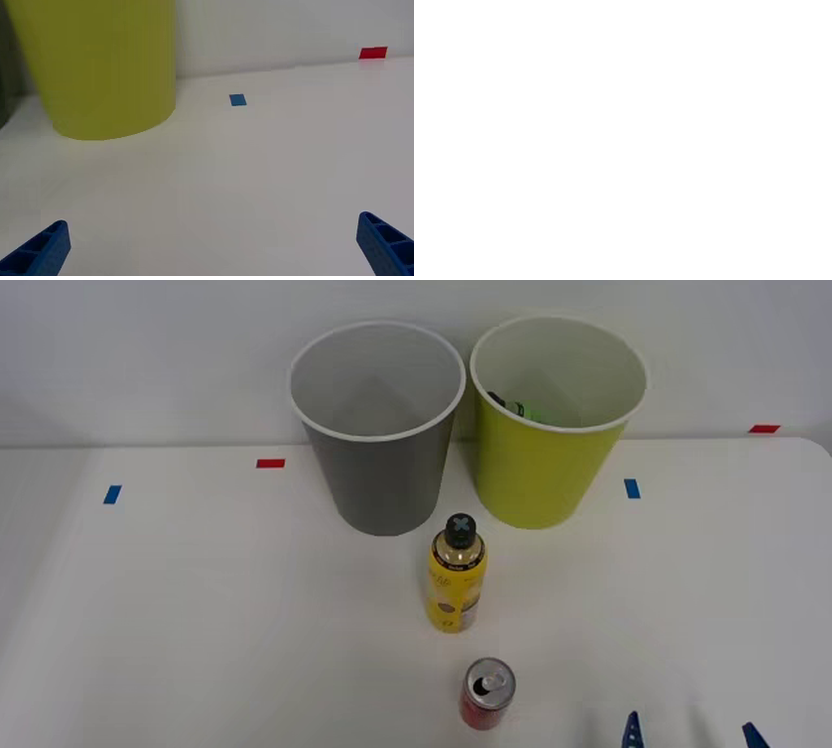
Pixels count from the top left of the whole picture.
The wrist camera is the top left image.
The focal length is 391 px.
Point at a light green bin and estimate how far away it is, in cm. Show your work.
Position in the image: (87, 22)
Endpoints: (13, 27), (174, 20)
Size in pixels = sqrt((174 - 13)^2 + (27 - 20)^2) = 161 px
True size ≈ 16.7 cm
Depth = focal length * true size / size in pixels = 391 * 16.7 / 161 = 40.6 cm
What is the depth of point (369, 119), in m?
0.441
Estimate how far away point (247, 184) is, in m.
0.343
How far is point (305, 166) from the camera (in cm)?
36.4
